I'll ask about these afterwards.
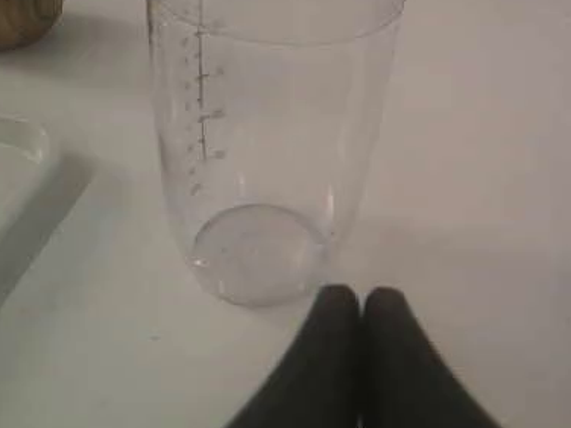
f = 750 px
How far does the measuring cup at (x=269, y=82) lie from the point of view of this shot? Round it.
9 inches
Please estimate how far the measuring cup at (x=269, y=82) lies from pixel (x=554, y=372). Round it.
7 inches
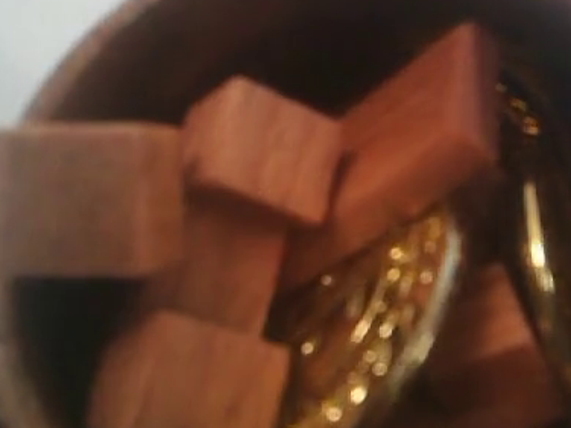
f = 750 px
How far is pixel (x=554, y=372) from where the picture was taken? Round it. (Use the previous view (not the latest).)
12 inches
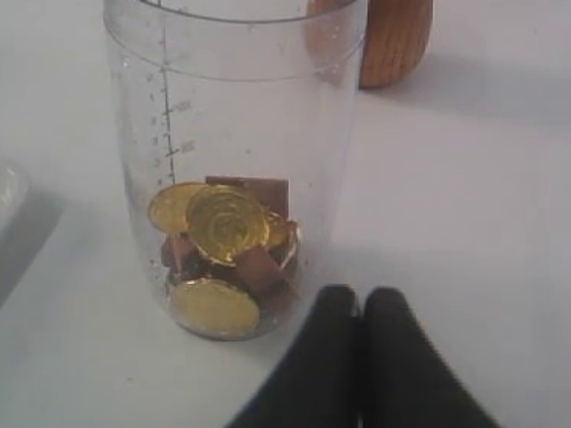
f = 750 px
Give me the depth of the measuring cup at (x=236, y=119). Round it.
9 inches
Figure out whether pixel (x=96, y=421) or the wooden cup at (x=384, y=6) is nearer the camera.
Pixel (x=96, y=421)
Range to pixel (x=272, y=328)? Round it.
13 inches
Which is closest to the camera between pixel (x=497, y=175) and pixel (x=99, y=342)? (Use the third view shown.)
Pixel (x=99, y=342)
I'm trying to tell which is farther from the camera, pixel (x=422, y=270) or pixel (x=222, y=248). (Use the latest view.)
Pixel (x=422, y=270)
